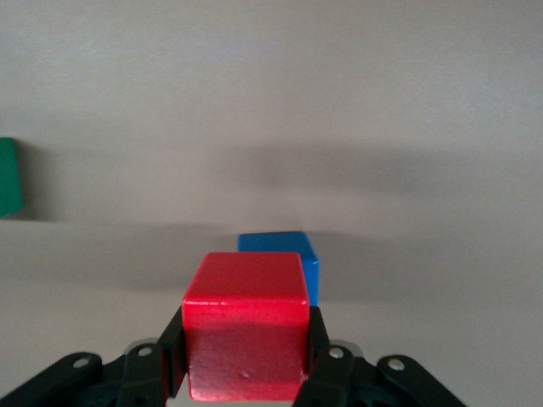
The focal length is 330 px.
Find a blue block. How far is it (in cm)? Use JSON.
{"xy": [294, 242], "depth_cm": 22.6}
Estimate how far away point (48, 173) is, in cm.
22.1
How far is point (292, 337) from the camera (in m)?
0.13
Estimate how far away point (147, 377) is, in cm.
10.1
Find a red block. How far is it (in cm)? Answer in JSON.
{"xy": [246, 301], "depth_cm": 13.1}
